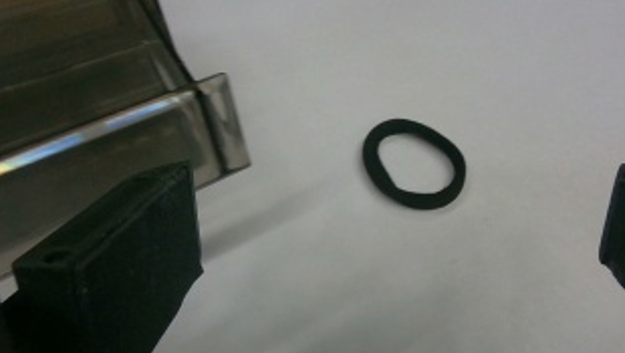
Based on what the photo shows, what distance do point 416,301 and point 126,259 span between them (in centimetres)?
11.7

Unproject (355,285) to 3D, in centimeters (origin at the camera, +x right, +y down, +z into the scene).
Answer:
(1.7, 4.2, 16.7)

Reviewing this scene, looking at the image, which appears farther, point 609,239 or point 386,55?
point 386,55

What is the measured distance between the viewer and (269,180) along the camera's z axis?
0.204 meters

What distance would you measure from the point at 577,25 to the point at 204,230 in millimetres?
259

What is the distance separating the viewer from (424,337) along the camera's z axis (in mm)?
152

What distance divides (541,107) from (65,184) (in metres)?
0.216

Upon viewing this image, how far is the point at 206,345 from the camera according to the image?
0.159 metres

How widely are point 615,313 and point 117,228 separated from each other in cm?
16.6

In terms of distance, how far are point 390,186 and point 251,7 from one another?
0.601 feet

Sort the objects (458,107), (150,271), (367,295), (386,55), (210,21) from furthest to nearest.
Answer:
1. (210,21)
2. (386,55)
3. (458,107)
4. (367,295)
5. (150,271)

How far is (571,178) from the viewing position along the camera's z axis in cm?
18.8

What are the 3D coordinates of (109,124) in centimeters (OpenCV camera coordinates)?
(-4.1, -1.1, 9.3)

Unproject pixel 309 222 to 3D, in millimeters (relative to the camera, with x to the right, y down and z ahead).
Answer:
(-1, 20, 187)

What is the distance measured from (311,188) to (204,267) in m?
0.056

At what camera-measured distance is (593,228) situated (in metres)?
0.171

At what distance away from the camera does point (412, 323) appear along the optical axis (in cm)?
15.5

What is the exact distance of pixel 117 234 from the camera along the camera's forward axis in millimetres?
69

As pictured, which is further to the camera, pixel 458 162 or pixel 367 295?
pixel 458 162

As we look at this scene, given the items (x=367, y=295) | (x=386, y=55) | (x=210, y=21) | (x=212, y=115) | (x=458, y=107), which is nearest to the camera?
(x=212, y=115)

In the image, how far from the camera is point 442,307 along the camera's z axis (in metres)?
0.158

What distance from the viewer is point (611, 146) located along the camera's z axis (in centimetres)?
19.8

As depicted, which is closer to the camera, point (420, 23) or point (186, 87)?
point (186, 87)
